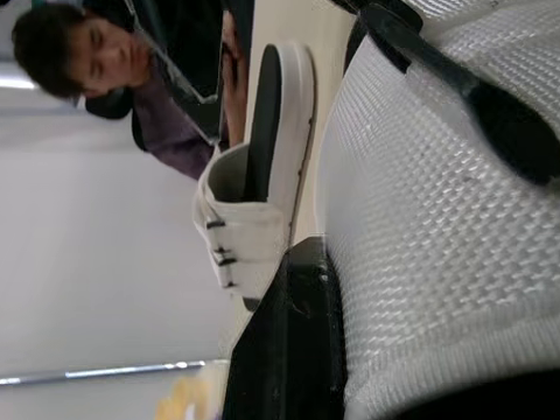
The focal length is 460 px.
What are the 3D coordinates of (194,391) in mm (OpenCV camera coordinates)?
(-110, 233, 590)

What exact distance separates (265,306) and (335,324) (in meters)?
0.01

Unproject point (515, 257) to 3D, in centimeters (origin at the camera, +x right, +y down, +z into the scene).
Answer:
(2.8, 0.6, 5.4)

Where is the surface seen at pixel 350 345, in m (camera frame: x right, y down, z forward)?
(0.009, 0.018, 0.061)

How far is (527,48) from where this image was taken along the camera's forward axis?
6.9 cm

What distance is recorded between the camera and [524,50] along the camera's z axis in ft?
0.23

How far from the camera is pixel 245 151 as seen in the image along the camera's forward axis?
43.4cm

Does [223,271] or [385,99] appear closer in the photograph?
[385,99]

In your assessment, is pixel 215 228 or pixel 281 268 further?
pixel 215 228

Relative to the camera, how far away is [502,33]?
7.4 cm

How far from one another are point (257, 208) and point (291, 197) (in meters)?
0.03

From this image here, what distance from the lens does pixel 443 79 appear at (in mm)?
67

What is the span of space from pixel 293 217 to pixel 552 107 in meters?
0.32

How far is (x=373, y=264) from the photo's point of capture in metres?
0.06

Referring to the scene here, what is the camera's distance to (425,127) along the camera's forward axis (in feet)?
0.22

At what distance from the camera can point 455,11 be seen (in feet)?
0.28

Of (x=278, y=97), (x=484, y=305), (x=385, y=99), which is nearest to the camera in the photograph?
(x=484, y=305)

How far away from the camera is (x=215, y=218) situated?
38.2 centimetres

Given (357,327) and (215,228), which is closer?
(357,327)

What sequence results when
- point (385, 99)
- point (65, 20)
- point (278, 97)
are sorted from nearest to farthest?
point (385, 99) < point (278, 97) < point (65, 20)

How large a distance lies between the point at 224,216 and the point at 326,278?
0.32 metres

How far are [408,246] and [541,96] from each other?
0.03 meters
